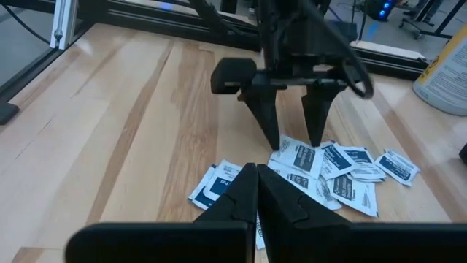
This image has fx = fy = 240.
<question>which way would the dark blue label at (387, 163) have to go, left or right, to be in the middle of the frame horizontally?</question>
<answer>left</answer>
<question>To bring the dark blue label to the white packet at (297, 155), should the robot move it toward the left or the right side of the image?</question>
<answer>left</answer>
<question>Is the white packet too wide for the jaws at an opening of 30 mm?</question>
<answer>yes</answer>
